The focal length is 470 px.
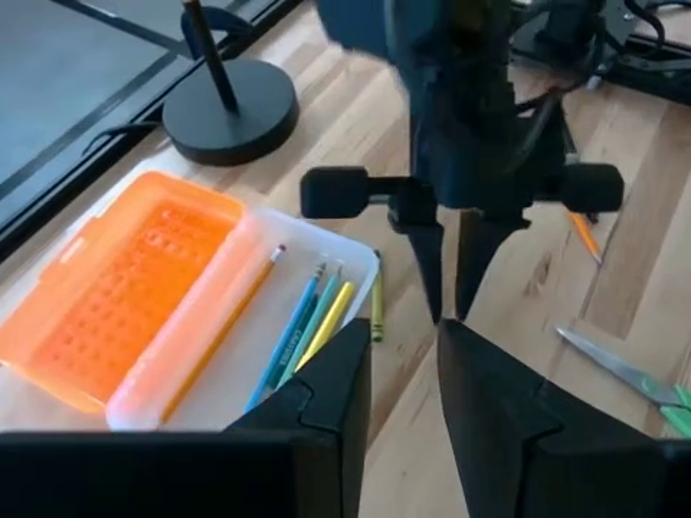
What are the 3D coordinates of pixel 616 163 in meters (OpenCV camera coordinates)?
(0.279, -0.098, 0.464)

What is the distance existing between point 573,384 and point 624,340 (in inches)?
2.38

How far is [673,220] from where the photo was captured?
421 mm

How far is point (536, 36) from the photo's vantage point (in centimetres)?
54.3

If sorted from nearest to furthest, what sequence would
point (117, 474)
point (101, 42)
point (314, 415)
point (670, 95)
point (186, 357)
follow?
point (117, 474) → point (314, 415) → point (186, 357) → point (670, 95) → point (101, 42)

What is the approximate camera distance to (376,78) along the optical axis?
22.56 inches

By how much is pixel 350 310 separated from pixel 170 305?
6.48 inches

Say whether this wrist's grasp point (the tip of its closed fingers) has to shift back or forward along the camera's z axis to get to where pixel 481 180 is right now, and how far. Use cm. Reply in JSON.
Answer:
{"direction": "forward", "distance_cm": 11.3}

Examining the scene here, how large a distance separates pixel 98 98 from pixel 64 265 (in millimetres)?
1897

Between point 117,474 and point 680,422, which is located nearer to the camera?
point 117,474

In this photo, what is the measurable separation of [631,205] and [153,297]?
461 mm

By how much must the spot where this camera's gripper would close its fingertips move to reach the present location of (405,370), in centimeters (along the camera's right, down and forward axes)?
(3.3, 7.1, 26.7)

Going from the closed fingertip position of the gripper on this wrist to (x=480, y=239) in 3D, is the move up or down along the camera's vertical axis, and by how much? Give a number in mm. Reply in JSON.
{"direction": "up", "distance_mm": 32}

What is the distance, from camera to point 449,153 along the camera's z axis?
22.9cm

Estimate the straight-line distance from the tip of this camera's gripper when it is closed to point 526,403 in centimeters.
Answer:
4.2

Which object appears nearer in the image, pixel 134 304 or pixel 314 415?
pixel 314 415

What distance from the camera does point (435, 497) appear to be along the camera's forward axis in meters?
0.324

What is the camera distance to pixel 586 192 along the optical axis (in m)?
0.259

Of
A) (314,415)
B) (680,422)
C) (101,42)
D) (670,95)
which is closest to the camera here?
(314,415)

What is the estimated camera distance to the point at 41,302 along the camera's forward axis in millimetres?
418

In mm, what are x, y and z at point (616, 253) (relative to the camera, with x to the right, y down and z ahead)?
(247, -4, 410)

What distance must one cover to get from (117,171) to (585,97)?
537 millimetres

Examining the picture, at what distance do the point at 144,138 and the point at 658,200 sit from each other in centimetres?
55.9

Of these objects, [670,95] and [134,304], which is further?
[670,95]

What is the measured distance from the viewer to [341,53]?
607 mm

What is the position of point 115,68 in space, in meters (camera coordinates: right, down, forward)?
(-1.022, -0.850, 2.119)

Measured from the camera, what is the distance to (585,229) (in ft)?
1.394
